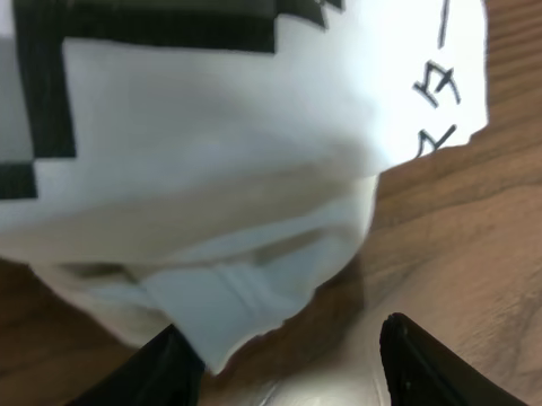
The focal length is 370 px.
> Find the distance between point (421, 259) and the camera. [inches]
4.3 inches.
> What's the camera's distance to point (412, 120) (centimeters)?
8.1 centimeters.
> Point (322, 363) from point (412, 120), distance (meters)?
0.072 meters.
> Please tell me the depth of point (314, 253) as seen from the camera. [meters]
0.088 meters.
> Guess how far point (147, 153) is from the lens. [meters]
0.062 meters.
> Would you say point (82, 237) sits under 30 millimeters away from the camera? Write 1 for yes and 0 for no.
0
